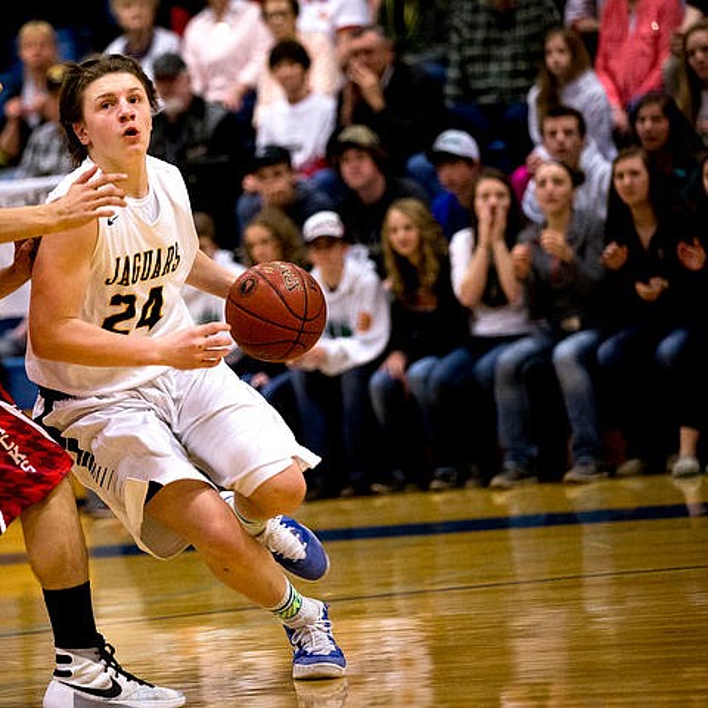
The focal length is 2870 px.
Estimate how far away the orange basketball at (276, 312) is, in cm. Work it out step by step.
Endpoints: (224, 312), (327, 312)
Physical size ≈ 29.8 cm
Size in pixels = 327 − 224 = 103 px
Depth = focal length × physical size ÷ size in pixels = 2870 × 29.8 ÷ 103 = 830.3 cm
